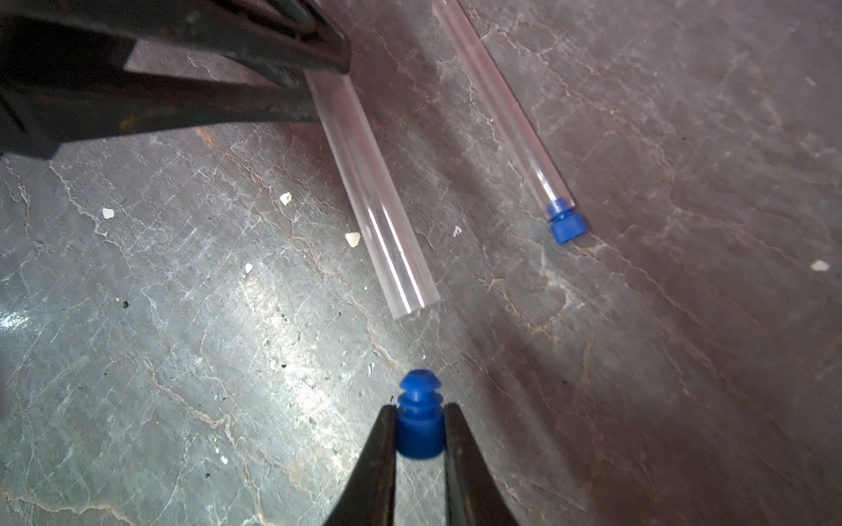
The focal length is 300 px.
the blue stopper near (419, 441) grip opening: 0.014m.
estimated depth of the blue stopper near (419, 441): 0.088m.
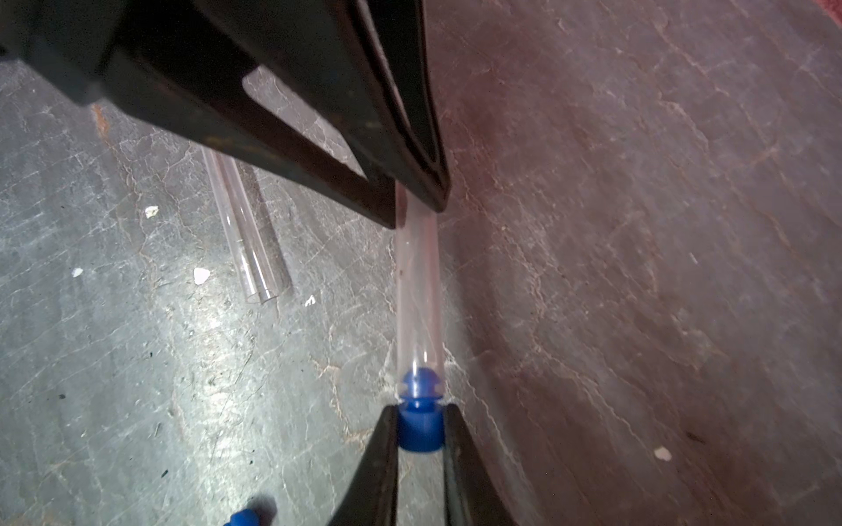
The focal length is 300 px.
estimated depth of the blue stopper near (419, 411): 0.089m.
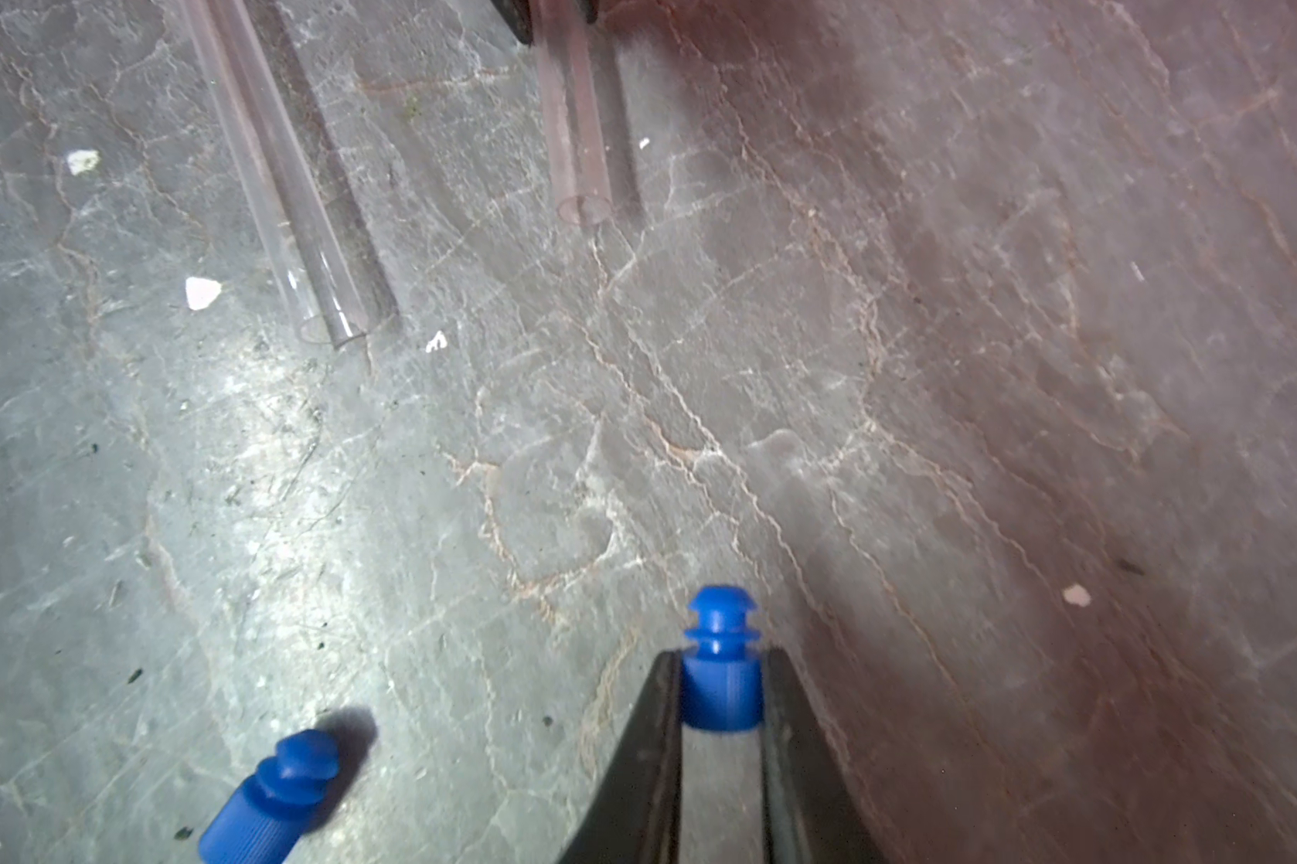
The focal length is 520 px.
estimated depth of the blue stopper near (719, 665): 0.090m.
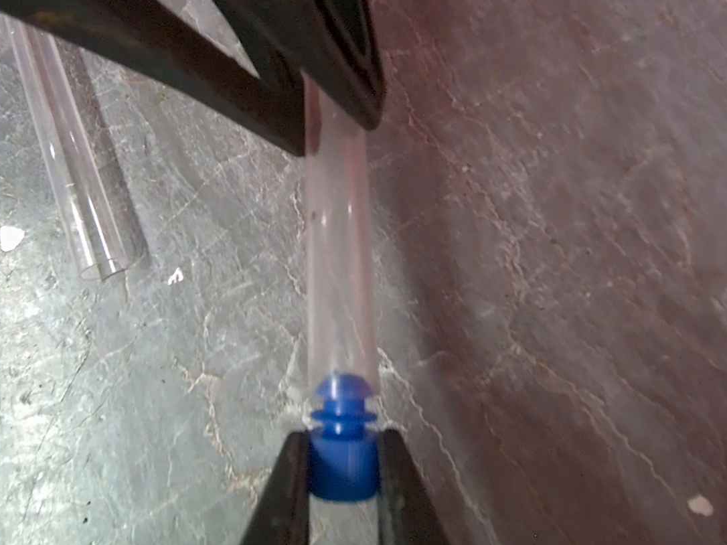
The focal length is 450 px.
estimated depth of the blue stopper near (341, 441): 0.089m.
